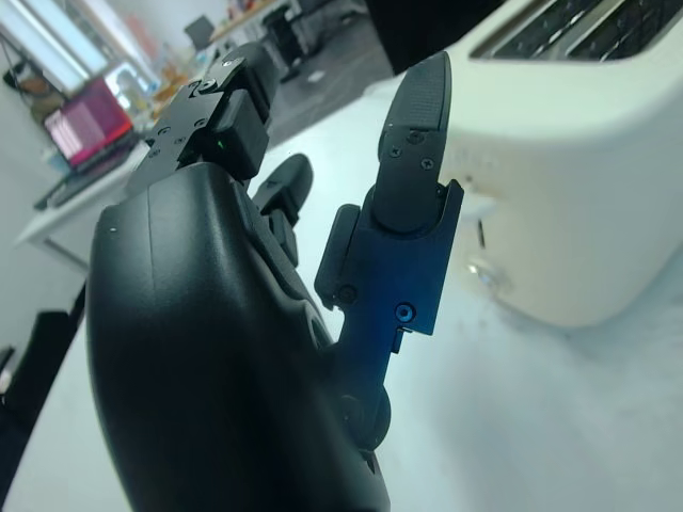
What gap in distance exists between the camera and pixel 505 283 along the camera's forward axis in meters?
0.204

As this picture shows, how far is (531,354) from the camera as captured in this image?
0.691 feet

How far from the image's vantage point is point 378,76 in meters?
2.168

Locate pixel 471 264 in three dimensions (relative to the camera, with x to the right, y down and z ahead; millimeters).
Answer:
(87, 10, 198)

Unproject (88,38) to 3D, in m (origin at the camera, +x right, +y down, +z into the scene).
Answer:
(-2.471, -2.109, 3.133)

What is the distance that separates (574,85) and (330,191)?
33.0cm

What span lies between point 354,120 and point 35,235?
1.417 m

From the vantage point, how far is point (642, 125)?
0.109 meters

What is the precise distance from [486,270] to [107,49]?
440.1 cm

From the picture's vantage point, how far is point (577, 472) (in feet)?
0.543

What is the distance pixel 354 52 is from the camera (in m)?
2.693

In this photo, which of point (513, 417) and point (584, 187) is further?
point (513, 417)

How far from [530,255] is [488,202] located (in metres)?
0.038

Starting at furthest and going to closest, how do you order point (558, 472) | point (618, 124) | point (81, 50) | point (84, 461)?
point (81, 50)
point (84, 461)
point (558, 472)
point (618, 124)

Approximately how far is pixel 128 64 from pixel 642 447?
4304mm

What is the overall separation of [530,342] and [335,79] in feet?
8.813

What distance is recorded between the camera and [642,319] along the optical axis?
0.193 meters

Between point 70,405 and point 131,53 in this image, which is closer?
point 70,405

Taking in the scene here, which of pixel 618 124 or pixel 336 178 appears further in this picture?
pixel 336 178

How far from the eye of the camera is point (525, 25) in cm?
18.9

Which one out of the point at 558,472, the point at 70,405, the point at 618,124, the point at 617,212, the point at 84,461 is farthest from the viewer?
the point at 70,405

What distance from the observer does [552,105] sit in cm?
12.7

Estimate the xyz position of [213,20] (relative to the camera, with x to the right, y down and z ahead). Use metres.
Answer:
(-1.123, -2.145, 2.979)
